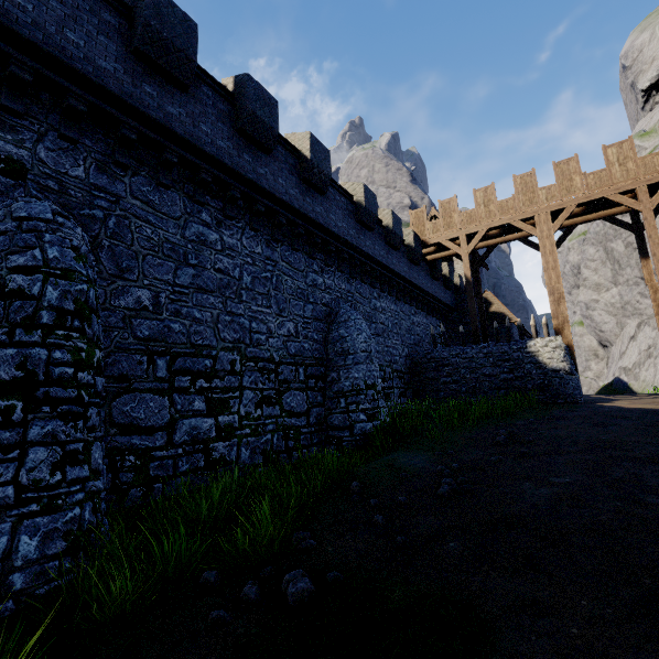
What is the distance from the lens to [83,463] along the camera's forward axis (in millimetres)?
5244

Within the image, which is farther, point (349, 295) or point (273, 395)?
point (349, 295)

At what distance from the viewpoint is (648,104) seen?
5272 cm

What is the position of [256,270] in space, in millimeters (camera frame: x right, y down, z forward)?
(-2285, -1849, 10950)

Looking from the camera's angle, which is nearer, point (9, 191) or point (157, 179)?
point (9, 191)

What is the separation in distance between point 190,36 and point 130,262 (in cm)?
597

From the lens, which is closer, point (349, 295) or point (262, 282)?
point (262, 282)

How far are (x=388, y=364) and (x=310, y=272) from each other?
7.05m

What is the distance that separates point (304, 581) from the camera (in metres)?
4.26

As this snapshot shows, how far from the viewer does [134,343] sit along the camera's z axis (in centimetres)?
762

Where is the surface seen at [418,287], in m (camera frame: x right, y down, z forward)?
(5.48, -2.65, 21.74)

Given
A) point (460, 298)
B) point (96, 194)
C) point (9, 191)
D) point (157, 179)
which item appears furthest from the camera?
point (460, 298)

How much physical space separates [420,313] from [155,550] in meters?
20.0

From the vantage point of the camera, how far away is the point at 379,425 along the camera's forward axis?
12.7m

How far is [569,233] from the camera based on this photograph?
19.7 meters

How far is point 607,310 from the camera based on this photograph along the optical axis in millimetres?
47481

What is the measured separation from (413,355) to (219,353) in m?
13.6

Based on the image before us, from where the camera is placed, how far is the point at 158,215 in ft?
27.7

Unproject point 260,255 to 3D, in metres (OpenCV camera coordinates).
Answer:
(-2.20, -2.39, 11.20)

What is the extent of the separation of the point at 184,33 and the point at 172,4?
612 millimetres

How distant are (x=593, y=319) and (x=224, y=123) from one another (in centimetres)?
5727

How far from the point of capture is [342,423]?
12.5 meters

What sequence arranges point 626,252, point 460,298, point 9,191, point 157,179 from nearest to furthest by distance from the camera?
point 9,191 < point 157,179 < point 460,298 < point 626,252
